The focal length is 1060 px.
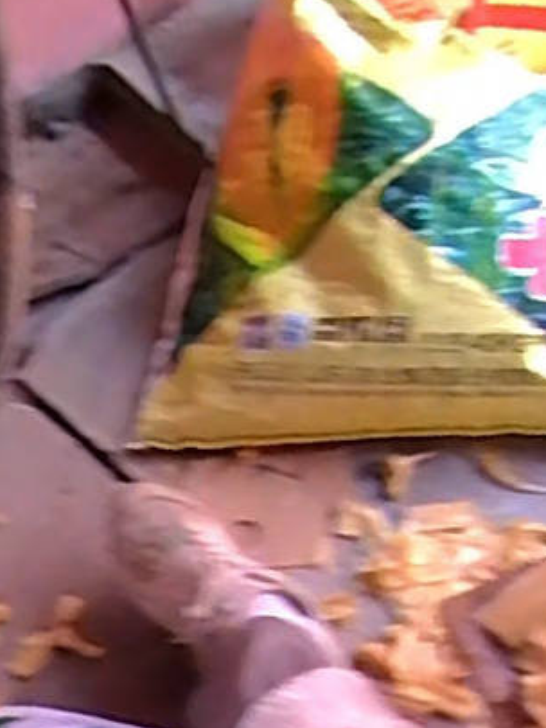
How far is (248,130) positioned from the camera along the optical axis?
3.414 ft

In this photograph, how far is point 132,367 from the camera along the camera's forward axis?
106.0 centimetres

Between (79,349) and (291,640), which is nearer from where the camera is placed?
(291,640)

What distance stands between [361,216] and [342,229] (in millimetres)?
21

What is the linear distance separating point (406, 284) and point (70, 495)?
381 millimetres

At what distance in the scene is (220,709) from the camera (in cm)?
74.4

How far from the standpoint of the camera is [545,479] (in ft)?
3.271

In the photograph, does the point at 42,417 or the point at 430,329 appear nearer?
the point at 430,329

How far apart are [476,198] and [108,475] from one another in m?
0.430

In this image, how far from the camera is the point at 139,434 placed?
1013mm

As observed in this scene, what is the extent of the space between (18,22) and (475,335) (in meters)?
0.816

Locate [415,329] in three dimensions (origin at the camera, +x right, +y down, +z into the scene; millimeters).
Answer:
(124, -29, 934)

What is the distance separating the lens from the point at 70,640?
893 mm

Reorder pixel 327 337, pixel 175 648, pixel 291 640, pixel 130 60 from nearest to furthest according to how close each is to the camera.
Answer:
pixel 291 640 → pixel 175 648 → pixel 327 337 → pixel 130 60

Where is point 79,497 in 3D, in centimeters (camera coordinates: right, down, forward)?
(-18.9, 13.0, 101.8)

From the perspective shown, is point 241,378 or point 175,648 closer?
point 175,648

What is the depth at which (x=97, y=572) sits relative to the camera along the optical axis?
92.7cm

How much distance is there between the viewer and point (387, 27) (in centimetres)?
100.6

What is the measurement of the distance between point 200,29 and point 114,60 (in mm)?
134

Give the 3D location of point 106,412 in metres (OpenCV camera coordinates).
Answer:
(-0.165, 0.048, 1.039)

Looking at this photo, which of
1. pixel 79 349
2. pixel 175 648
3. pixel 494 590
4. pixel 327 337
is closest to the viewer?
pixel 494 590

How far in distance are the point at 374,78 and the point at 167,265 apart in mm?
277

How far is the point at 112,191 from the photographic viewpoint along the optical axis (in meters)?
1.221
